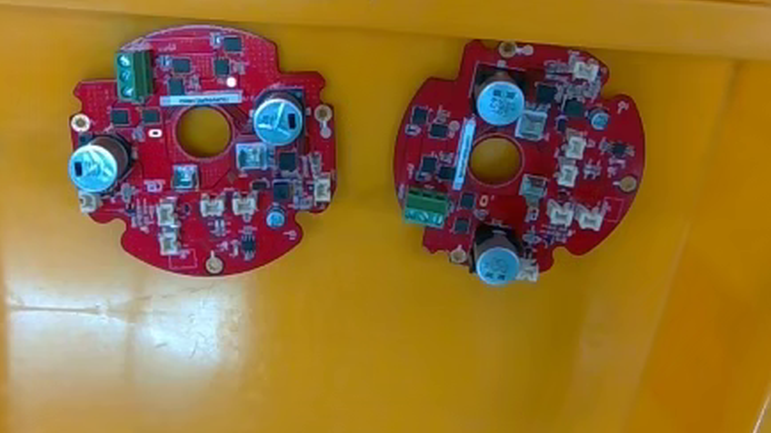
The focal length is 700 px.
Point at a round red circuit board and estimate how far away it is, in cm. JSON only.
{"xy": [580, 162], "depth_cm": 25.3}
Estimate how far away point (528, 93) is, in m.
0.247
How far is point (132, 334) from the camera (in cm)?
28.5
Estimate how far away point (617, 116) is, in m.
0.248
